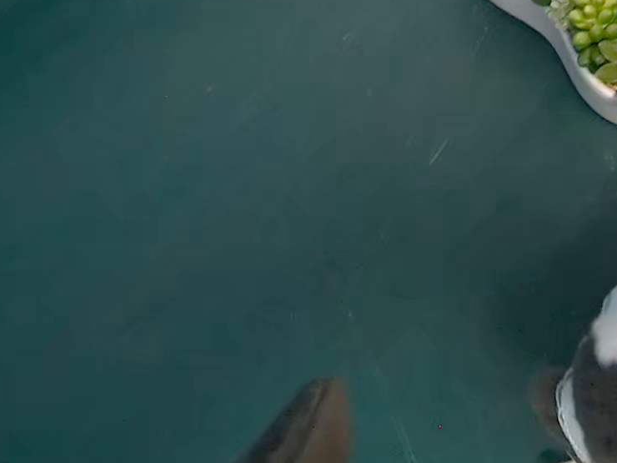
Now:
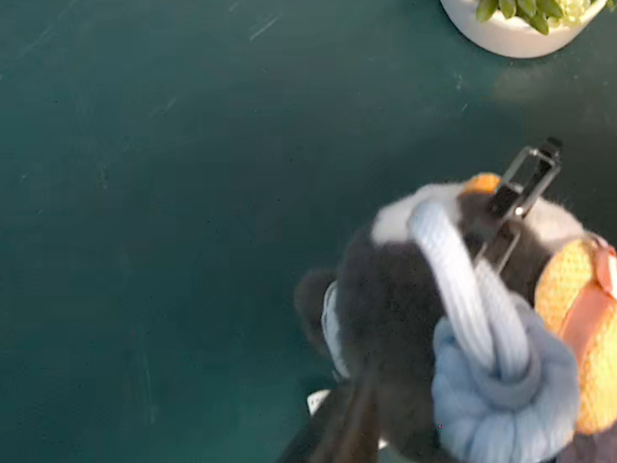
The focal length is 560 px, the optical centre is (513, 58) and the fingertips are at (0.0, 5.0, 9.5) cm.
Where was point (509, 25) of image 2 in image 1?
out of view
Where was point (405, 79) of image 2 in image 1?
[564, 172]
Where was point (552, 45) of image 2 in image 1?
out of view
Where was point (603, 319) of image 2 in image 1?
out of view
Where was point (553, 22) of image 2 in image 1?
out of view
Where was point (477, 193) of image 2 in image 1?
out of view
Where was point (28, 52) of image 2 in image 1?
[271, 216]
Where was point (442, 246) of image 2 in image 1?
out of view
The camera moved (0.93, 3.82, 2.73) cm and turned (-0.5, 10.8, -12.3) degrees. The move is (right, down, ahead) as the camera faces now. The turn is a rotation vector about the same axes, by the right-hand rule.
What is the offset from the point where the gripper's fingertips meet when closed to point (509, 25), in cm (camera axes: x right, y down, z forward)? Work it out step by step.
Same point in image 1: out of view, so can't triangulate
Depth by eye ≈ 22.0 cm
Right of the camera = (x - centre x) · depth / focal length = (509 - 513) · 22.0 / 560 = -0.2 cm
Down from the camera = (y - centre y) · depth / focal length = (25 - 58) · 22.0 / 560 = -1.3 cm
From the fingertips = (right, down, depth) - fingertips = (-0.2, -1.3, 22.0) - (0.0, 5.0, 9.5) = (-0.2, -6.3, 12.5) cm
Between the fingers? no
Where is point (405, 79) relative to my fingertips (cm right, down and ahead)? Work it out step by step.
Same point in image 1: (564, 172)
Lens distortion: small, but non-square pixels can throw off triangulation
Depth by eye ≈ 23.5 cm
Right of the camera = (x - centre x) · depth / focal length = (405 - 513) · 23.5 / 560 = -4.5 cm
Down from the camera = (y - centre y) · depth / focal length = (79 - 58) · 23.5 / 560 = 0.9 cm
From the fingertips = (right, down, depth) - fingertips = (-4.5, 0.9, 23.5) - (0.0, 5.0, 9.5) = (-4.5, -4.1, 14.0) cm
Between the fingers? no
